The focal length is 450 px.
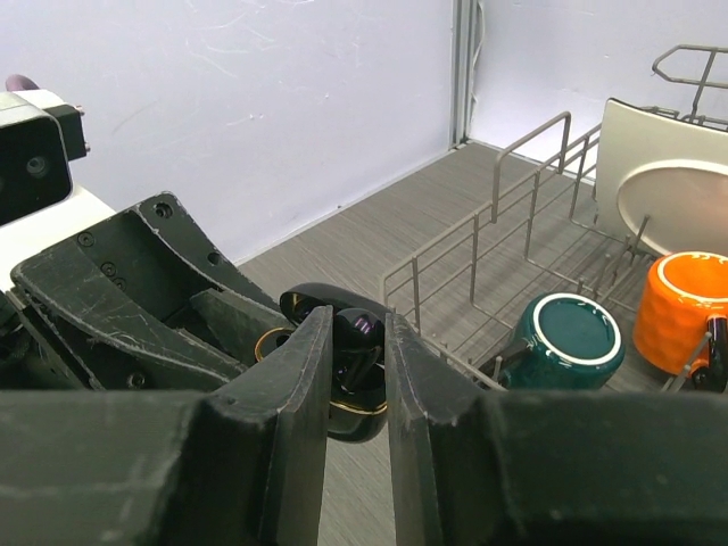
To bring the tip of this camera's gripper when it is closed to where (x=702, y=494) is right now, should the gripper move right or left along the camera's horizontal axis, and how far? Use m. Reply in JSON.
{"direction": "right", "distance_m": 0.025}

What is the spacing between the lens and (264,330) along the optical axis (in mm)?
181

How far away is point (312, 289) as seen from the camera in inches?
6.50

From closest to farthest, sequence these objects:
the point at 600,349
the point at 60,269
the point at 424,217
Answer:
the point at 60,269 < the point at 600,349 < the point at 424,217

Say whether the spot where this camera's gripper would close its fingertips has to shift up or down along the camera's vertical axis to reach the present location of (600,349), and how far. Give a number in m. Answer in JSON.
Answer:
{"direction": "down", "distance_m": 0.042}

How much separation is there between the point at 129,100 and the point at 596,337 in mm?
563

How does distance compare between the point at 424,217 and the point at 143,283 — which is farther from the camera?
the point at 424,217

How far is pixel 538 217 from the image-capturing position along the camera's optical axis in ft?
2.186

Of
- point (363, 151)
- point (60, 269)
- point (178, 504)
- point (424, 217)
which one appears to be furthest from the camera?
point (363, 151)

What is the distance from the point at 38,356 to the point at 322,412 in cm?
19.7

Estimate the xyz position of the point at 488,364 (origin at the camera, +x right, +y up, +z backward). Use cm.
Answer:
(10.0, -7.5, -36.3)

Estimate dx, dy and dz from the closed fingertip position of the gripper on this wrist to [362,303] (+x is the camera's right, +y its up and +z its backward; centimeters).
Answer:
(0.2, 0.7, -0.8)

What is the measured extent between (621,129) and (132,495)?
0.475 metres

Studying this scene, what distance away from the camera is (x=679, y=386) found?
0.393 metres

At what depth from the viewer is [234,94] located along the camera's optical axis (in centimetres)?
60.7

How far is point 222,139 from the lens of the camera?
0.625 metres

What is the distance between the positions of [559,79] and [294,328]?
0.743 meters

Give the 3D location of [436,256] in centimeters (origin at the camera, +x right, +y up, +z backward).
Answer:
(9.6, 2.2, -60.6)

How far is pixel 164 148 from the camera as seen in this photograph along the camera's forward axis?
0.583 metres

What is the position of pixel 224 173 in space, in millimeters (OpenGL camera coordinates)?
(-207, 145, -652)

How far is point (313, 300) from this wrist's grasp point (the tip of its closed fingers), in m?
0.022

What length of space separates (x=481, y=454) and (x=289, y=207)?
0.738m

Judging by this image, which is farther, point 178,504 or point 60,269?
point 60,269

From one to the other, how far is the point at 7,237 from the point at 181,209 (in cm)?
6.6

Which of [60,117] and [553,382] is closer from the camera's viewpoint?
[60,117]

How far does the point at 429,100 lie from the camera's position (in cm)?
84.3

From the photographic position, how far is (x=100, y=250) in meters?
0.184
